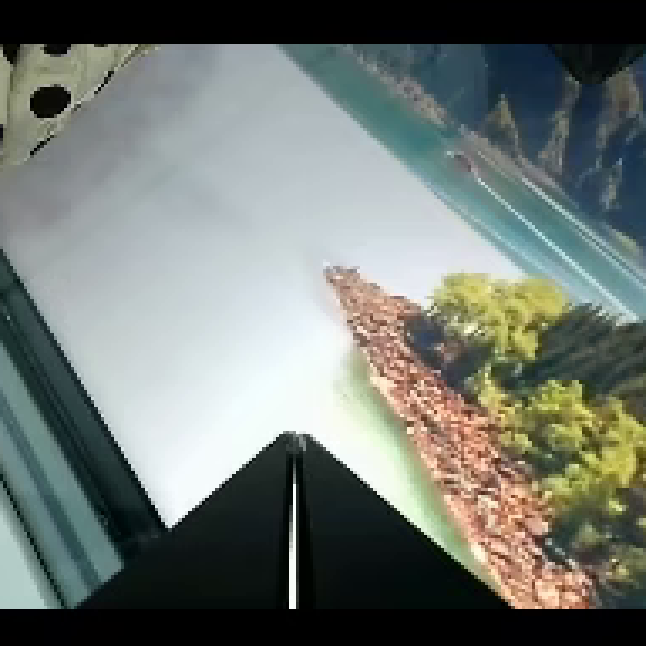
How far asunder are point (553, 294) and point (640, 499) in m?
0.123

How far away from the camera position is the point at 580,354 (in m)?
0.408

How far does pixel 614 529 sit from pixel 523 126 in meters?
0.262

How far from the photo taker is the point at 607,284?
1.414 ft

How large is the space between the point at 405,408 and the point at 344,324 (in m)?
0.066

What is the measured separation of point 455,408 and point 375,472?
0.178 feet

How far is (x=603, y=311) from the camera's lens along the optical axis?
42.1cm

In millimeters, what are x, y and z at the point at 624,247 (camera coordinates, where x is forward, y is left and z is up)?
(441, -167, 42)

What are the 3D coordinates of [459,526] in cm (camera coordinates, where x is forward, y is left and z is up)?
(37.2, -6.6, -9.9)

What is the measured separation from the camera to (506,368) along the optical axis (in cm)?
41.2

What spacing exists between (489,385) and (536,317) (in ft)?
0.160

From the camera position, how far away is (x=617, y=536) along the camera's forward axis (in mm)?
353

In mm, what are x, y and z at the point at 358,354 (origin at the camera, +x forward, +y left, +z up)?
(437, -20, -18)

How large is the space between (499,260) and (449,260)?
0.029 metres

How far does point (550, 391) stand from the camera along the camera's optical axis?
0.400 m

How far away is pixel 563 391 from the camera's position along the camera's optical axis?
1.308 ft

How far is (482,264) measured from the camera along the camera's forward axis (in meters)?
0.452

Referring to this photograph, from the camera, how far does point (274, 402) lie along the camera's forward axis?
1.424ft
